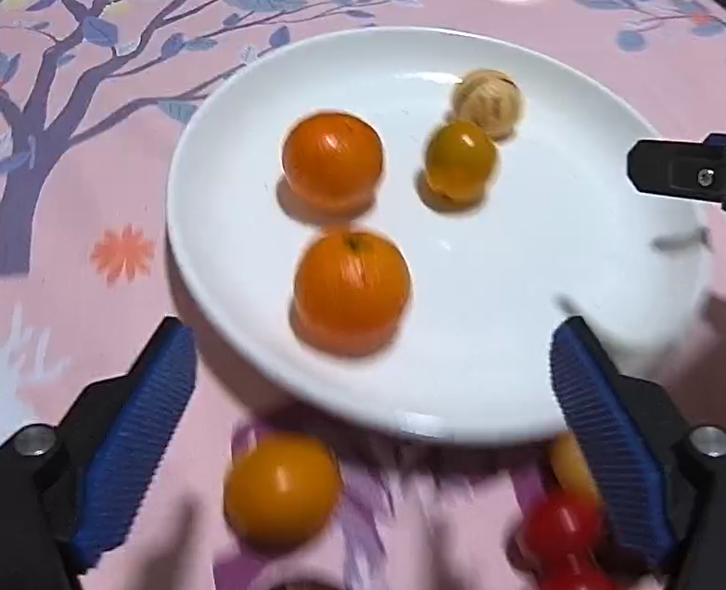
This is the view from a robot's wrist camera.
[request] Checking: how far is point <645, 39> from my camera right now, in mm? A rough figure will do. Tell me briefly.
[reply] Maybe 407 millimetres.
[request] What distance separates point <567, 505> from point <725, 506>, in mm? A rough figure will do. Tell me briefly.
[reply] ~125 millimetres
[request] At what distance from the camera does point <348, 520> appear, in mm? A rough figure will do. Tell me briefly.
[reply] Somewhere near 200 millimetres.
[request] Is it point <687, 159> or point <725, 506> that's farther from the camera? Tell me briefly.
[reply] Point <687, 159> is further away.
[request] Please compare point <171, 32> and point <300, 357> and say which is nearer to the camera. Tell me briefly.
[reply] I'd say point <300, 357>.
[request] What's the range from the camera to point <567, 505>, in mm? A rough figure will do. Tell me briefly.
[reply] It's roughly 178 millimetres from the lens.
